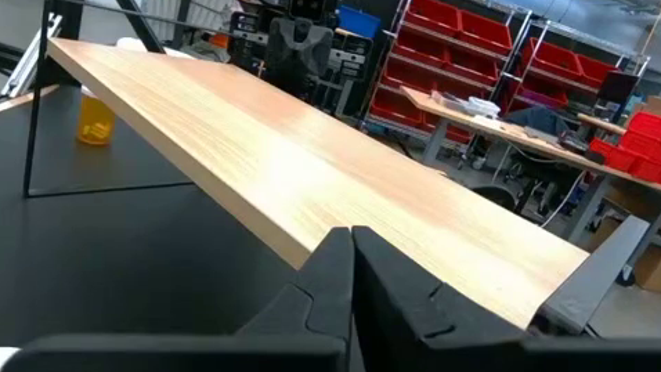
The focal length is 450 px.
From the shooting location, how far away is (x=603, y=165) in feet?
8.886

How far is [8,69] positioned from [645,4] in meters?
5.367

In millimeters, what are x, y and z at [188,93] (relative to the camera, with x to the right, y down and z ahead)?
(-107, -70, 331)

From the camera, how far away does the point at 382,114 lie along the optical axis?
14.081 feet

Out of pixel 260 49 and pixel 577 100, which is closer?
pixel 260 49

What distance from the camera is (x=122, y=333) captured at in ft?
0.965

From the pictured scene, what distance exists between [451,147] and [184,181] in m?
3.812

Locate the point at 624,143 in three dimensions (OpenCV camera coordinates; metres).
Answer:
(1.734, -0.256, 2.732)

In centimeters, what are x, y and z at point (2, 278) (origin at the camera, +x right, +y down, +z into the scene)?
(-22.7, 6.4, 29.7)

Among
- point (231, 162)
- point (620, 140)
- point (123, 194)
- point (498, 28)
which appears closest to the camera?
point (231, 162)

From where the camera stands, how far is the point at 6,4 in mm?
3813

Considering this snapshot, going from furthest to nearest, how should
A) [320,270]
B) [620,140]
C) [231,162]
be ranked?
[620,140] > [231,162] > [320,270]

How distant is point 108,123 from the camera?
0.544 metres

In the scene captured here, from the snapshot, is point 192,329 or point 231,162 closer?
point 231,162

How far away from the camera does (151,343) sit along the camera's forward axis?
0.035m

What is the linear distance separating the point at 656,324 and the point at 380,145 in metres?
3.130

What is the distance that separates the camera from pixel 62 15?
0.642 meters

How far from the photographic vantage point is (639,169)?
8.832 feet

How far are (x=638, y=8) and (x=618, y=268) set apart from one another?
212.67 inches

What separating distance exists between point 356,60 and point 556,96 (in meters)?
4.189

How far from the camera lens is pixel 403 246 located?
0.692 ft

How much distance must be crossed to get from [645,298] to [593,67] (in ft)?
6.899
